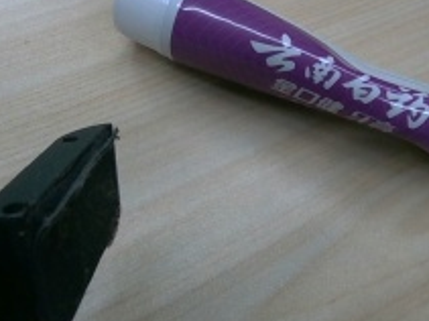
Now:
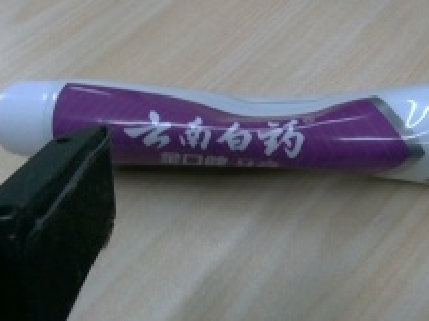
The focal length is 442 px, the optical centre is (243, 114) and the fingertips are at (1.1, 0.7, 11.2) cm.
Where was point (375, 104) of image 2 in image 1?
out of view
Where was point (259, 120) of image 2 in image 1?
[389, 81]
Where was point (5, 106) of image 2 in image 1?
out of view
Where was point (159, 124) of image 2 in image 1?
[290, 48]
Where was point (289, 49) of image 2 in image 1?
[409, 36]
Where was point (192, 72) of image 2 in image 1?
[306, 22]
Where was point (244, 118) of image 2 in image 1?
[374, 75]
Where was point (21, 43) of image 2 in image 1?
out of view
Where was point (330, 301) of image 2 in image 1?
[395, 281]
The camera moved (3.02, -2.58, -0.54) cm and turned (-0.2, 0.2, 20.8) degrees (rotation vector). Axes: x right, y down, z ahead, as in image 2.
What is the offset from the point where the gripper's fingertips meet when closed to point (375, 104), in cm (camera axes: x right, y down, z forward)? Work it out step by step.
In image 1: out of view, so can't triangulate
Depth by eye ~ 13.2 cm
Right of the camera = (x - centre x) * depth / focal length = (375 - 243) * 13.2 / 442 = 3.9 cm
Down from the camera = (y - centre y) * depth / focal length = (104 - 114) * 13.2 / 442 = -0.3 cm
Offset = (right, down, depth) - fingertips = (3.9, -0.3, 13.2) - (1.1, 0.7, 11.2) = (2.8, -1.0, 2.0) cm
Between the fingers? no
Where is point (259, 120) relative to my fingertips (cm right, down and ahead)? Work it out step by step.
In image 1: (389, 81)
Lens distortion: small
With the camera's turn undone = (389, 81) rotated by (0.2, -0.2, -20.8) degrees = (366, 30)
Parallax in x = 366 - 259 = 107 px
Pixels from centre = 366 - 243 = 123 px
Depth = (focal length * move right - pixels from centre * move ahead) / parallax = (442 * 3.02 - 123 * (-0.54)) / 107 = (1334.84 - (-66.42)) / 107 = 1401.26 / 107 = 13.1 cm
Right of the camera = (x - centre x) * depth / focal length = (259 - 243) * 13.1 / 442 = 0.5 cm
Down from the camera = (y - centre y) * depth / focal length = (120 - 114) * 13.1 / 442 = 0.2 cm
Offset = (right, down, depth) - fingertips = (0.5, 0.2, 13.1) - (1.1, 0.7, 11.2) = (-0.6, -0.5, 1.9) cm
Between the fingers? no
